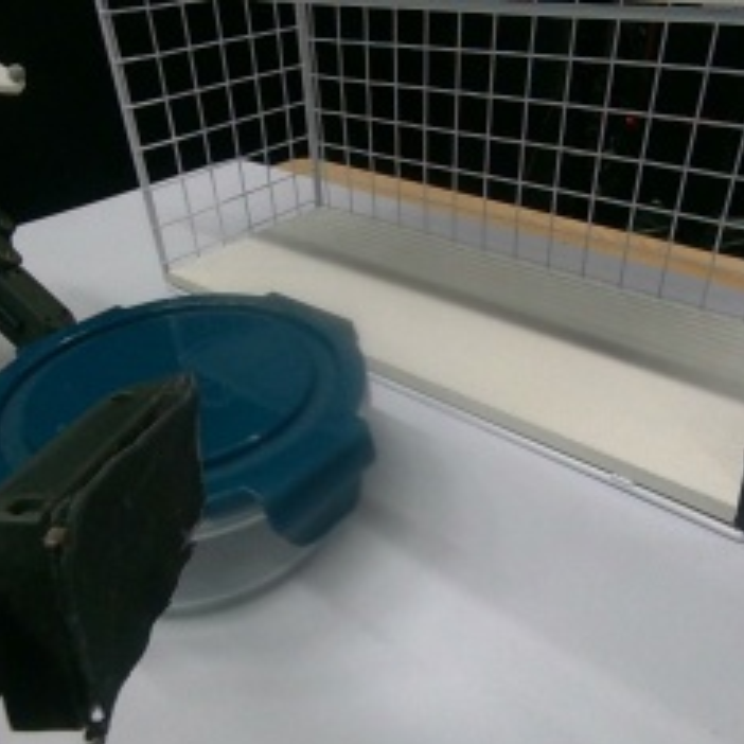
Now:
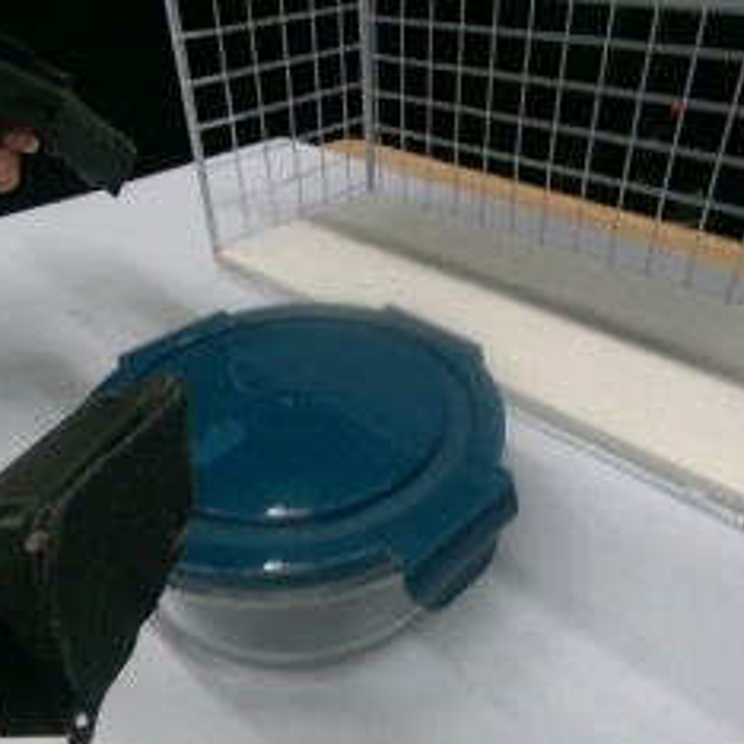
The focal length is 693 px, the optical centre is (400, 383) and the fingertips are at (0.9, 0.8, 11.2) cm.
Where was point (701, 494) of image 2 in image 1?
[627, 480]
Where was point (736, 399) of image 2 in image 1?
[666, 389]
